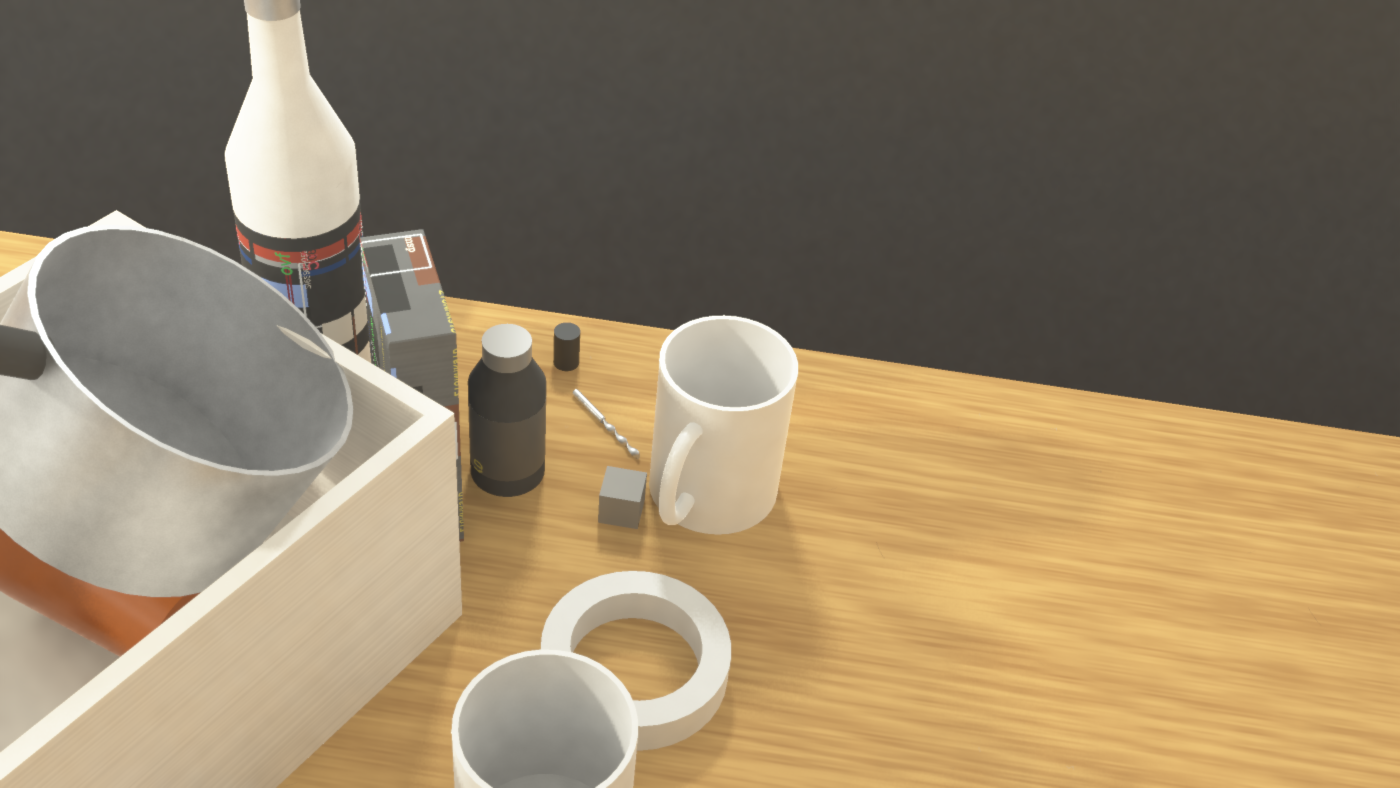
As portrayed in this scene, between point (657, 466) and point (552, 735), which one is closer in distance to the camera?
point (552, 735)

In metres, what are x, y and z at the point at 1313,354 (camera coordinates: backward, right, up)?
(-1.387, 0.542, 0.035)

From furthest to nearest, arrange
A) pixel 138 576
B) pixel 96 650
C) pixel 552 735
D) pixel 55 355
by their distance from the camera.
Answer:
pixel 96 650, pixel 552 735, pixel 138 576, pixel 55 355

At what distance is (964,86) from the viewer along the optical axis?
1247 mm

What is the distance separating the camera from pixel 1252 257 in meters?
1.324

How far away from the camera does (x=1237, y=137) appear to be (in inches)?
49.07

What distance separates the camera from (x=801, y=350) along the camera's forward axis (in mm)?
1128

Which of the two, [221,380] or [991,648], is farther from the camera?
[991,648]

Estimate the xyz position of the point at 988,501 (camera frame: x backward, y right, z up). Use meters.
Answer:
(-1.036, 0.191, -0.071)

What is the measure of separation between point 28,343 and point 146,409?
0.538ft

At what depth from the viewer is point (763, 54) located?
1.250 m

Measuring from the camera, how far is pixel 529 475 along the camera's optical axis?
39.33 inches

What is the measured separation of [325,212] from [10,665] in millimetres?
313

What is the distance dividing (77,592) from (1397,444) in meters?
0.871

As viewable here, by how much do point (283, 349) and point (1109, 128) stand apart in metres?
0.709

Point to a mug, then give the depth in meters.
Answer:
[718, 438], 0.936 meters

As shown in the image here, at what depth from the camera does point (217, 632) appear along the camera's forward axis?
729mm

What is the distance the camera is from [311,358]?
0.848 m
